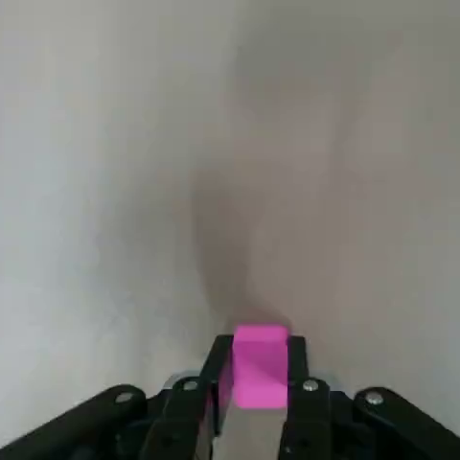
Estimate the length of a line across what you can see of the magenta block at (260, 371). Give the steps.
Physical size ≈ 3.3 cm
Opposite edges: (260, 325), (260, 408)
Size in the image = 408 - 325 = 83 px
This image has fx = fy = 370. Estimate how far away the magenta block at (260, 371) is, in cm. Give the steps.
Depth = focal length · physical size / size in the image = 370 · 3.3 / 83 = 14.7 cm
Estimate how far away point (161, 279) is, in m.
0.157
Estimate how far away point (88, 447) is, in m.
0.091
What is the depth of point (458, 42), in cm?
13.5
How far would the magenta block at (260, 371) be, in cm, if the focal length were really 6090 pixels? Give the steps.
Depth = focal length · physical size / size in the image = 6090 · 3.3 / 83 = 242.1 cm
